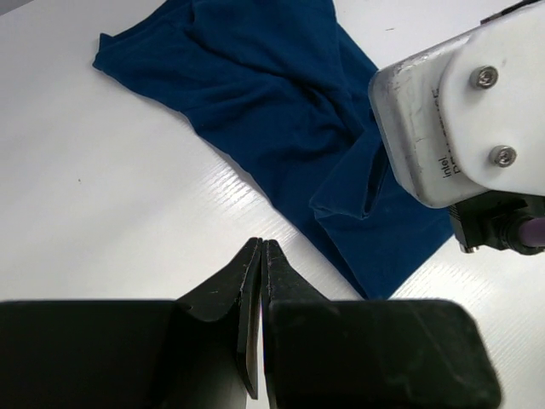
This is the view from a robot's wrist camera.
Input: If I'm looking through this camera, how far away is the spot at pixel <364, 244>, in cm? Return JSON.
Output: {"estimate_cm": 33.8}
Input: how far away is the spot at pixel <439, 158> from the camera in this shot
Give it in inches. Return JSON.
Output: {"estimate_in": 3.4}
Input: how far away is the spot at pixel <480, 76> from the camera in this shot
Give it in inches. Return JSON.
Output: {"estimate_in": 2.9}
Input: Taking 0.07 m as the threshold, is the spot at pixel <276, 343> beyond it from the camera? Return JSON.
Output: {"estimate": false}
